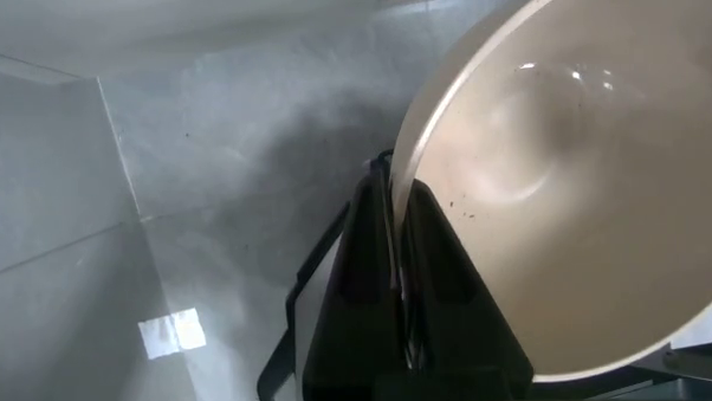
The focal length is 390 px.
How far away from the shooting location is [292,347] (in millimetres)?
509

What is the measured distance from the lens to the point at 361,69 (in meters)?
0.657

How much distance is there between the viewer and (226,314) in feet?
2.386

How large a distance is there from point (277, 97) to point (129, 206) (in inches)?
12.20

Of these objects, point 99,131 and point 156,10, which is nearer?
point 156,10

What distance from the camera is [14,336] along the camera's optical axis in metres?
0.402

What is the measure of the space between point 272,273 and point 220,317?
0.131m

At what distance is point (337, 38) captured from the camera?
64.3 centimetres

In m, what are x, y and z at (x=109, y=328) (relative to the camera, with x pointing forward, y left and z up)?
(0.544, 0.348, -0.181)

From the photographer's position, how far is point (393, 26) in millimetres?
647

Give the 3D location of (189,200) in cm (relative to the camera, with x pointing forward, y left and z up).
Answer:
(67.4, 28.8, 0.0)

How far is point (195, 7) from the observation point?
41.8cm

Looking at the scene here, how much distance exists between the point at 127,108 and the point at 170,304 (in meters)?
0.351

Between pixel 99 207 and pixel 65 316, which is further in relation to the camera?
pixel 99 207

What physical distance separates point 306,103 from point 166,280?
403 millimetres

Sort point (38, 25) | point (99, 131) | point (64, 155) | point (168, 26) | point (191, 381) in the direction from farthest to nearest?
point (191, 381)
point (99, 131)
point (64, 155)
point (168, 26)
point (38, 25)

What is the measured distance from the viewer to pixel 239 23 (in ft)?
1.629

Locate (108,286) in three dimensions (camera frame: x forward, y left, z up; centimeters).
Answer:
(56.2, 36.0, -12.6)

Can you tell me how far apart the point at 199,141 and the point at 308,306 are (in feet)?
1.168

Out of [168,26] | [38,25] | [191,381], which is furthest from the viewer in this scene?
[191,381]

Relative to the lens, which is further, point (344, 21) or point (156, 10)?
point (344, 21)

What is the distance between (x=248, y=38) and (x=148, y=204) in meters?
0.327

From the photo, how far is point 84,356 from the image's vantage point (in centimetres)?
49.0
